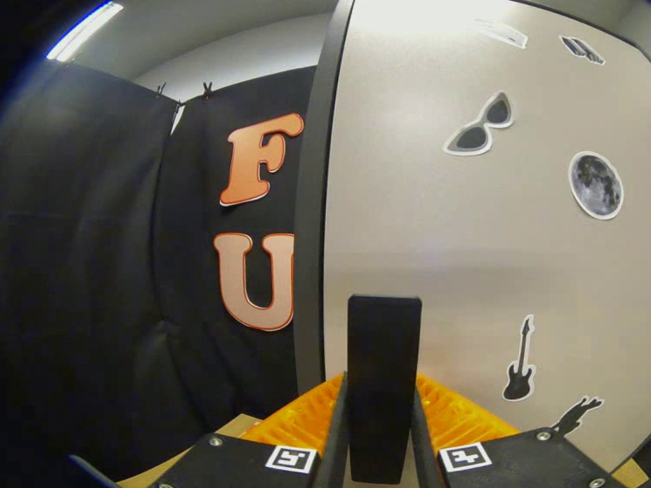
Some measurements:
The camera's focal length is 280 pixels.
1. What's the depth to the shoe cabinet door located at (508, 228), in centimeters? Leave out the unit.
11
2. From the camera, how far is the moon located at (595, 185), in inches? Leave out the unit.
4
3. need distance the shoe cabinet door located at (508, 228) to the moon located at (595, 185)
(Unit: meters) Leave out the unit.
0.06
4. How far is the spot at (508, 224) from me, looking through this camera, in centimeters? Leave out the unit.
11
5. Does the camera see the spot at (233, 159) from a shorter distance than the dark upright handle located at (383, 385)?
nope
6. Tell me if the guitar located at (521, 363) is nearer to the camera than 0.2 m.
yep
